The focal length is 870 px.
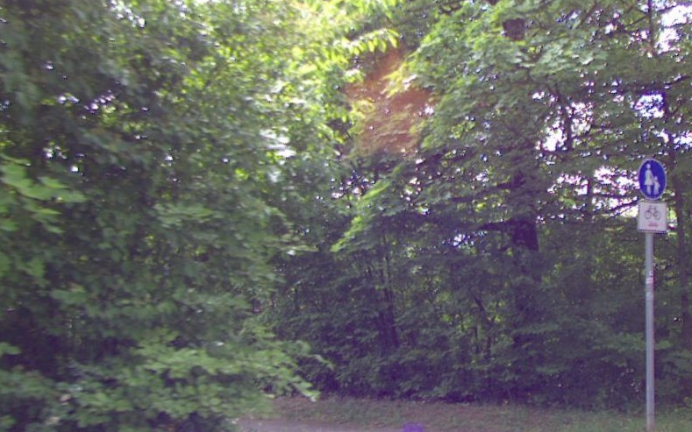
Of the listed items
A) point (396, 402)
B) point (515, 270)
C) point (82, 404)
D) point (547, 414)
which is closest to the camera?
point (82, 404)

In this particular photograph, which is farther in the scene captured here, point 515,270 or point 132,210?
point 515,270

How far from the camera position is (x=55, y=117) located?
6.06m

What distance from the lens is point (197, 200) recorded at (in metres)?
5.54

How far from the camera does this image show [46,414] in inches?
217

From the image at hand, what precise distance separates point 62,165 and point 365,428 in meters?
6.28

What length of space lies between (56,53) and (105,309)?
4.55 feet

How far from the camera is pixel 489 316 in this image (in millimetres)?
11556

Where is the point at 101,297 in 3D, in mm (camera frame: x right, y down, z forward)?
(-1435, 467, 5142)

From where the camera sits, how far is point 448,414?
10.5m

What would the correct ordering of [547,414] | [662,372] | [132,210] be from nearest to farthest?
[132,210], [547,414], [662,372]

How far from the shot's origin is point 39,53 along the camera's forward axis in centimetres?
470

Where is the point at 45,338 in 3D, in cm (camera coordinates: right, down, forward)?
(-175, 70, 510)

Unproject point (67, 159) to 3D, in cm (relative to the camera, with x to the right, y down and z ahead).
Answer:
(-167, -32, 532)

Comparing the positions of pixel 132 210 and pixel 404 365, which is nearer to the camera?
pixel 132 210

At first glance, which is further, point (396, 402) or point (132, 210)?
point (396, 402)

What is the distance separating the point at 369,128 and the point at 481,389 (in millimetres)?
3857

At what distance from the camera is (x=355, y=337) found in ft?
46.4

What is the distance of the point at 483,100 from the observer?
870 centimetres

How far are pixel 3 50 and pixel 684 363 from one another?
8597mm

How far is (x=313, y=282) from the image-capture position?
524 inches

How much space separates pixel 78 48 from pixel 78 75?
0.43 m

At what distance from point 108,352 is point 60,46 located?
1.66m
